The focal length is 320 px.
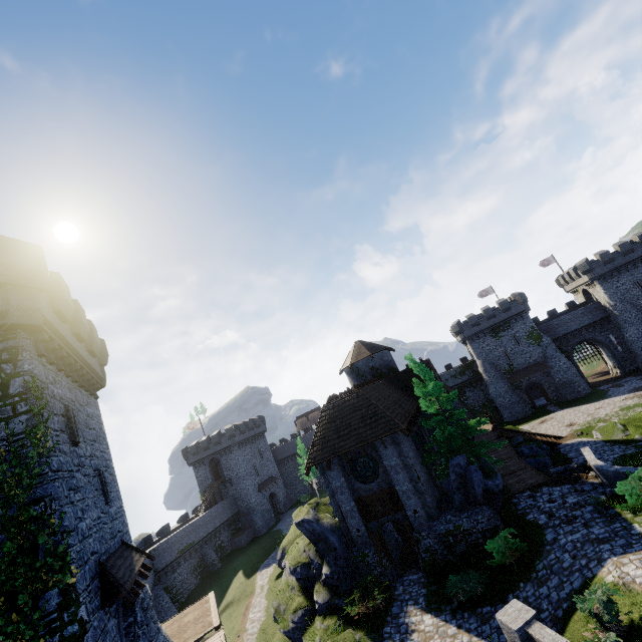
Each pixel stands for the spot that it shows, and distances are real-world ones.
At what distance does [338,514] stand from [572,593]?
39.7ft

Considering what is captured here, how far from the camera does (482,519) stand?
1725cm

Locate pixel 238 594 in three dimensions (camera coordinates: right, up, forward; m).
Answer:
(-8.77, -28.95, 34.00)

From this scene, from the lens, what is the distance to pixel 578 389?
152 feet

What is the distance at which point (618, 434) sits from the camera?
24.3m

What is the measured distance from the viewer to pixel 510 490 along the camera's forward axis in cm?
1922

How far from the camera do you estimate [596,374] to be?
55.4m

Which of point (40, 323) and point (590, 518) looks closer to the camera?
point (40, 323)

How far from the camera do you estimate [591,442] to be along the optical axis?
25.3m

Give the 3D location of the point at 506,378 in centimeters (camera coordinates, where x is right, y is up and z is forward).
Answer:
(2904, -905, 5038)

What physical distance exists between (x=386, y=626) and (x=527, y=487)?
1062 centimetres

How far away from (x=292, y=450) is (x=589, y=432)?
48.7m

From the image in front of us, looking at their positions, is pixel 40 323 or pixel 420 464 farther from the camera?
pixel 420 464

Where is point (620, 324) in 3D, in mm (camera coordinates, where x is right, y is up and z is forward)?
(43726, -513, 46875)

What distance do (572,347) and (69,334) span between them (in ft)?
205

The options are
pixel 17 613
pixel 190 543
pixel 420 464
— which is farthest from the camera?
pixel 190 543

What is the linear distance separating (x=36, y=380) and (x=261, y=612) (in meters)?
28.0

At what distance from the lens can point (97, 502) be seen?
13.2 m

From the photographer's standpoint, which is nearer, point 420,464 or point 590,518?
point 590,518

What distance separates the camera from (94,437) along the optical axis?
51.8 ft

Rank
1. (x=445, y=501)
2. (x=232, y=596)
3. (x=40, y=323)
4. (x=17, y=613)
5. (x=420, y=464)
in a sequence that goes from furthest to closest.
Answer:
(x=232, y=596) → (x=420, y=464) → (x=445, y=501) → (x=40, y=323) → (x=17, y=613)

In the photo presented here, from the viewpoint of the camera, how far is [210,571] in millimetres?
42938

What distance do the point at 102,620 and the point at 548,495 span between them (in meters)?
20.2
